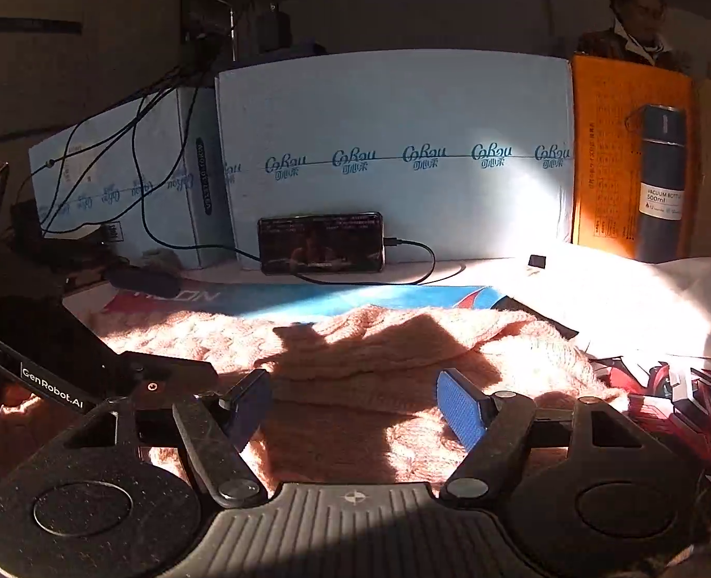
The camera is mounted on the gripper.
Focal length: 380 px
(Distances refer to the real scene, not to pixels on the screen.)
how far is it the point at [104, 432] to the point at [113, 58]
About 2573mm.
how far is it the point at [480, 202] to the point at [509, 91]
About 144mm.
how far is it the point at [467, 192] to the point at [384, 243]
About 120mm.
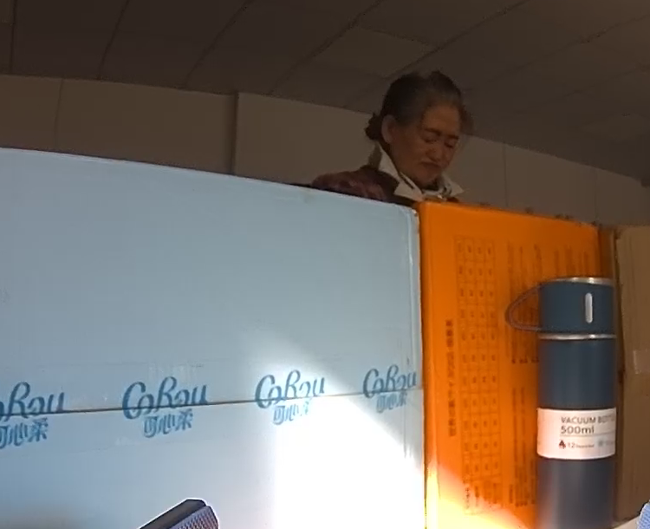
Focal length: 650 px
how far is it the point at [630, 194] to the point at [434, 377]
About 5554mm.
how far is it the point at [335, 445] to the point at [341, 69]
About 3694mm.
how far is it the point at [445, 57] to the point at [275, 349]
About 3533mm.
